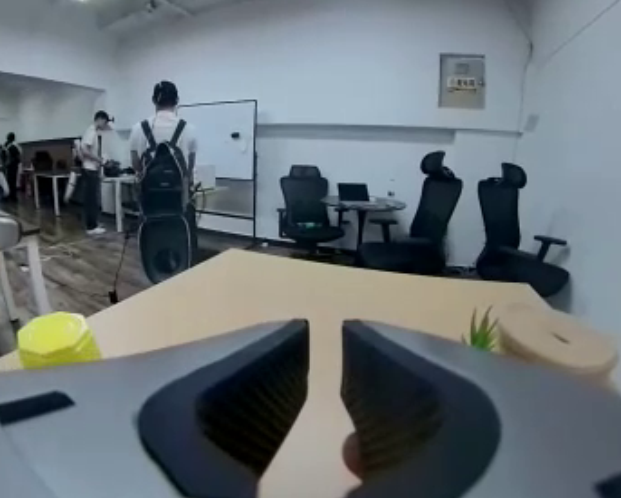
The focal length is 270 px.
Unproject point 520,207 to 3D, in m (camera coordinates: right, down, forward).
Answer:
(2.028, -0.319, 2.199)

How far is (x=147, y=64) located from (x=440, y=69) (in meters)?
4.032

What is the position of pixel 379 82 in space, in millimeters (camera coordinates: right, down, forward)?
(673, -1615, 2280)

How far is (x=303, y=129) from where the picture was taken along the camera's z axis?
108.65 inches

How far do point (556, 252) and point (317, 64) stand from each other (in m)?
2.799

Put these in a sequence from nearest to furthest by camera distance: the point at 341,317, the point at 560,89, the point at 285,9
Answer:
the point at 341,317 → the point at 560,89 → the point at 285,9

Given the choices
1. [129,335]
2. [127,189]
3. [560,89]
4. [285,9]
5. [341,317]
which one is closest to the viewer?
[129,335]

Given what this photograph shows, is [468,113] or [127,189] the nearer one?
[468,113]

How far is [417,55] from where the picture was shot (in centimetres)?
206.6

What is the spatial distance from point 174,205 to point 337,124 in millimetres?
1804

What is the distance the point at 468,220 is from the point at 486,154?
2.195ft

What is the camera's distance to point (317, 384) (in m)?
0.417

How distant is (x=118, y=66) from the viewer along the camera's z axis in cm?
336.1

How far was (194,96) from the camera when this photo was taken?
3.018 metres

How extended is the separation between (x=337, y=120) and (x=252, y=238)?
173.0 cm

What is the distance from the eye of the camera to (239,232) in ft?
10.989

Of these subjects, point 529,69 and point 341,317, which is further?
point 529,69

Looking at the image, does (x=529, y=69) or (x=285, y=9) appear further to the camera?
(x=285, y=9)

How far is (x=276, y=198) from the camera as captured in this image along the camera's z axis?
3.116 m

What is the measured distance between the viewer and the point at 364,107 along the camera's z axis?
94.97 inches

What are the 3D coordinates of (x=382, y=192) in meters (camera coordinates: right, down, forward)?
(0.747, -0.564, 2.691)

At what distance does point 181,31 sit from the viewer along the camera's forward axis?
2799mm

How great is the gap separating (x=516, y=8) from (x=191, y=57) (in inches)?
153.66
